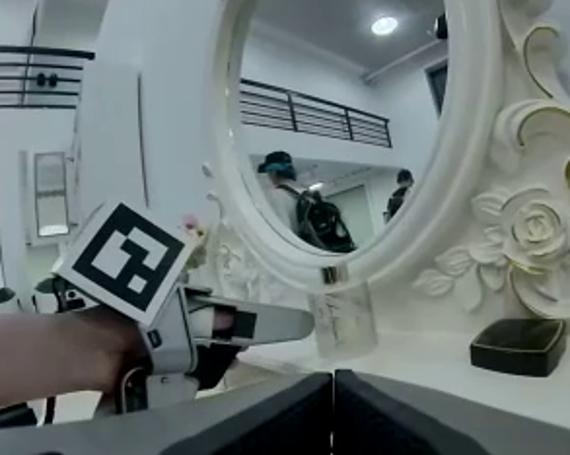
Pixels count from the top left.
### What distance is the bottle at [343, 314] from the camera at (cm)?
27.5 cm or so.

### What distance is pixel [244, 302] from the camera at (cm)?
21.4 cm or so.

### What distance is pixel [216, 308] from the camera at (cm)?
20.6 cm or so.

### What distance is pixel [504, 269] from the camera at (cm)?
21.2 cm or so.

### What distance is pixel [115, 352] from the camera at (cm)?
18.4 cm or so.

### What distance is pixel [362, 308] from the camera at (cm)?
28.0 cm or so.

